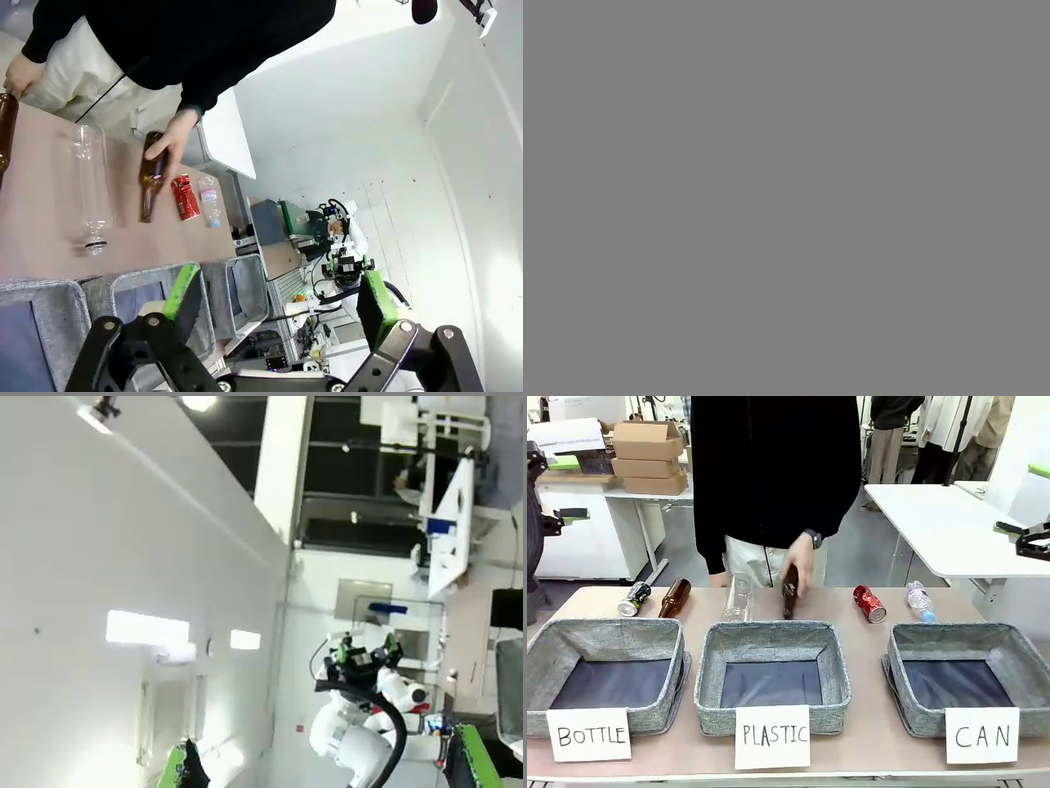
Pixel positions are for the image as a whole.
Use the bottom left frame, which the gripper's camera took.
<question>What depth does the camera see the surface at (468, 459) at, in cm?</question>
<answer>191.9 cm or so.</answer>
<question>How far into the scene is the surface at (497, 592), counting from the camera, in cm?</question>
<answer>Roughly 173.2 cm.</answer>
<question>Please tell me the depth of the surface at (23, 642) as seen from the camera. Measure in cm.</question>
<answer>Roughly 176.4 cm from the viewpoint.</answer>
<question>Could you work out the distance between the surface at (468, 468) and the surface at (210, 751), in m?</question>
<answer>About 3.141 m apart.</answer>
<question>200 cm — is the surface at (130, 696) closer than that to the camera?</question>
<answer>no</answer>
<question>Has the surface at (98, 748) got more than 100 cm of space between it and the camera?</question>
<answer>yes</answer>
